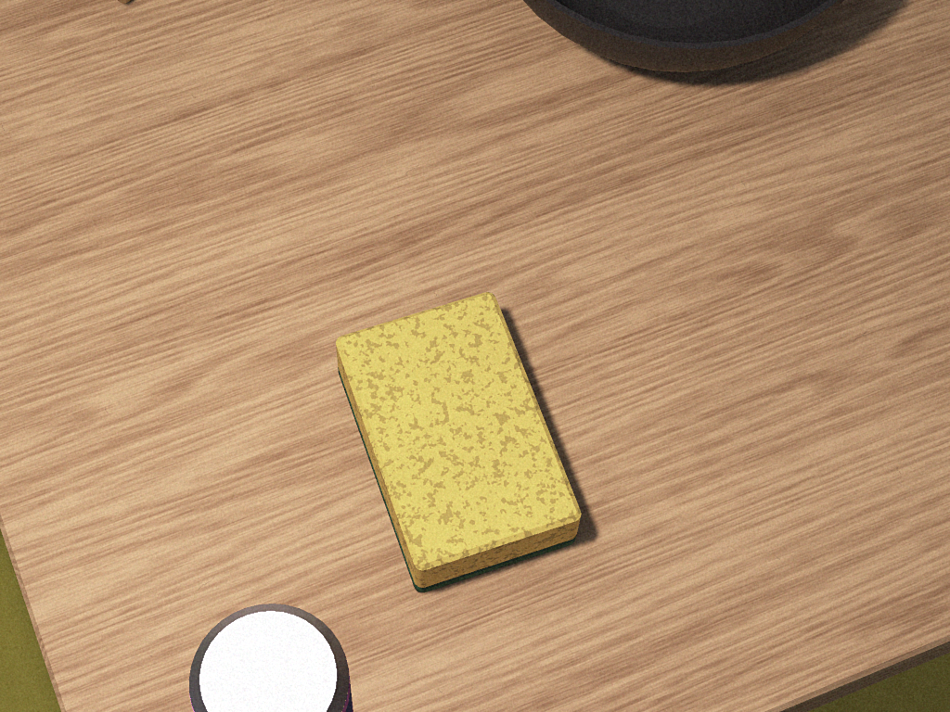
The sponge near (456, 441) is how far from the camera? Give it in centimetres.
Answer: That's 79 cm.
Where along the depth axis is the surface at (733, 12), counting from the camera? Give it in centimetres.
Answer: Estimated at 91 cm.
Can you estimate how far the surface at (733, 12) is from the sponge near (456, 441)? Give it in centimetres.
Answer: roughly 27 cm
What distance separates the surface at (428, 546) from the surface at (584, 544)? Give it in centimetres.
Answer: Roughly 7 cm in a straight line.
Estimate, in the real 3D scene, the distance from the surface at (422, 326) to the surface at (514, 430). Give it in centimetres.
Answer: It's about 6 cm.
